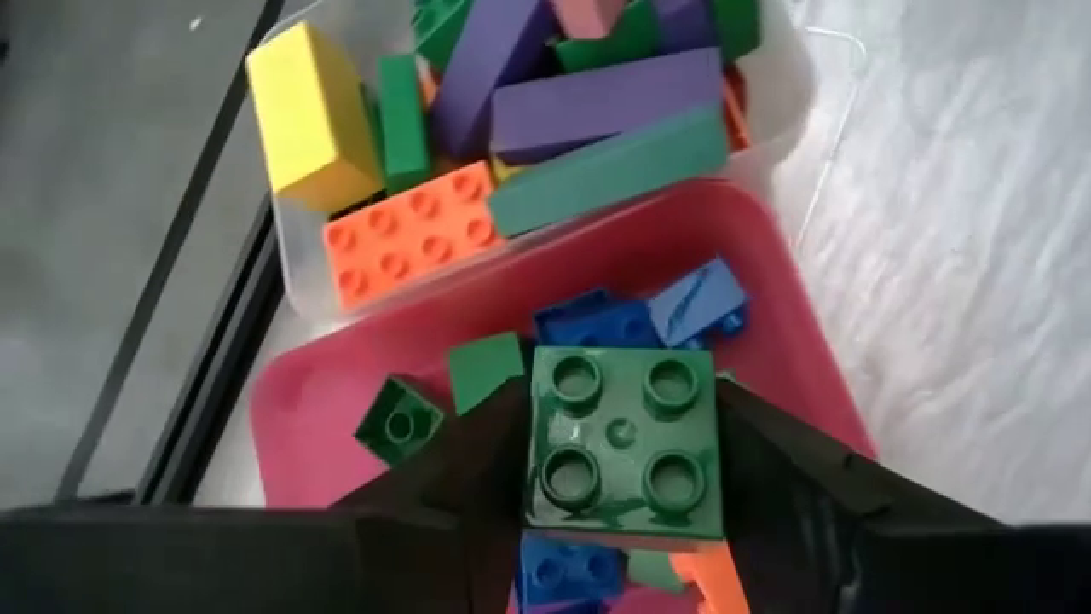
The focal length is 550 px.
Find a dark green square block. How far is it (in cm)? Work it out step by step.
Position in the image: (623, 447)
Edges: (528, 446), (719, 450)
Apparent size = sqrt((719 - 528)^2 + (450 - 446)^2) = 191 px
Real size ≈ 3.2 cm
Distance from the camera = focal length * real size / apparent size = 550 * 3.2 / 191 = 9.2 cm
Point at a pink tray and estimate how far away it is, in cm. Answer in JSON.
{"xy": [307, 410], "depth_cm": 21.3}
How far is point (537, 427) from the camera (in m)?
0.096
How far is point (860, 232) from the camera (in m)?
0.205
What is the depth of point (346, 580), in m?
0.038
